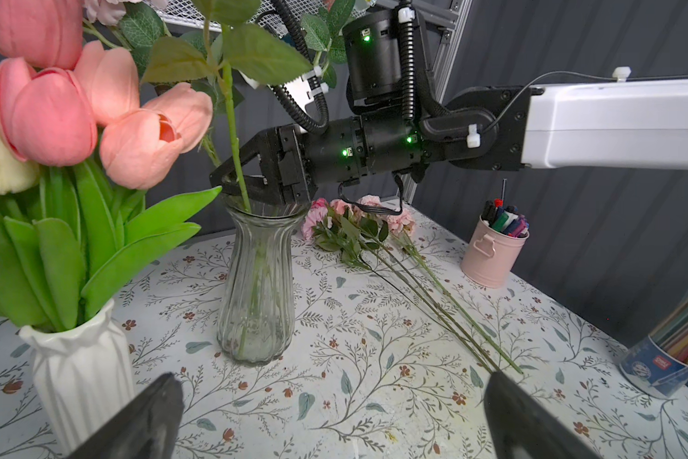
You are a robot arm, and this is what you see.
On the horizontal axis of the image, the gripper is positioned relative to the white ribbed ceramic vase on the right.
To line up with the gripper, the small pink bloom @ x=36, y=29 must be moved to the right in this image.
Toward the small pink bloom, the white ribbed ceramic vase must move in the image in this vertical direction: up.
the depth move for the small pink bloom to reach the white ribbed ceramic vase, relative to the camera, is farther
